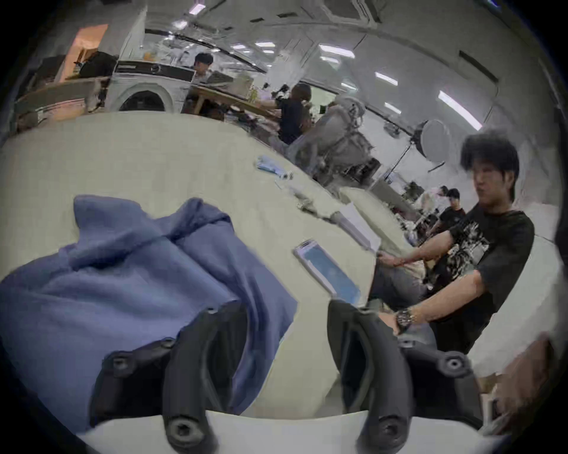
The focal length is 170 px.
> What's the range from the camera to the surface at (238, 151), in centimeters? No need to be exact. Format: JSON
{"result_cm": 55}
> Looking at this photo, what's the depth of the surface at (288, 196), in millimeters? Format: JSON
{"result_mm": 454}
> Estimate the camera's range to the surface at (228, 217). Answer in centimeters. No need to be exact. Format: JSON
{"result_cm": 26}
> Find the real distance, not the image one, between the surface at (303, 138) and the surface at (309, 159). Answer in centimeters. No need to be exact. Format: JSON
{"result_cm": 16}
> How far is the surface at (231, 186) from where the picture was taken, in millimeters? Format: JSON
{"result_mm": 346}
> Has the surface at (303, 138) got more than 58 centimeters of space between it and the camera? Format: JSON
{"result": true}
